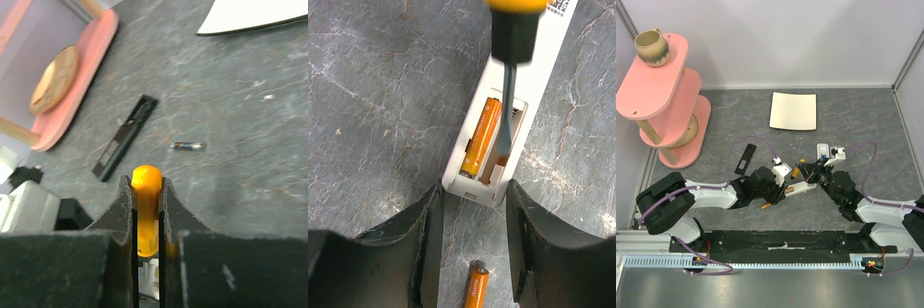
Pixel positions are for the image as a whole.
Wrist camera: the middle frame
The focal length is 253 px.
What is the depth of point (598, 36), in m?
0.168
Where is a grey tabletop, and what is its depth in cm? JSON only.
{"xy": [348, 97], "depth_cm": 14.2}
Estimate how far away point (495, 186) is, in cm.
13.9
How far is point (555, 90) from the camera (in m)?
0.163
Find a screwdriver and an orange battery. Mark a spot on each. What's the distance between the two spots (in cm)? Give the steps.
Screwdriver: at (511, 32), depth ≈ 6.2 cm
Orange battery: at (482, 138), depth ≈ 13.7 cm
Offset in the image plane ≈ 2.3 cm
Depth offset = 13.7 - 6.2 = 7.5 cm
Straight-line distance = sqrt(offset in the image plane^2 + depth offset^2) = sqrt(2.3^2 + 7.5^2) = 7.8 cm
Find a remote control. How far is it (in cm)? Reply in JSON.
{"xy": [533, 83], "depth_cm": 13.7}
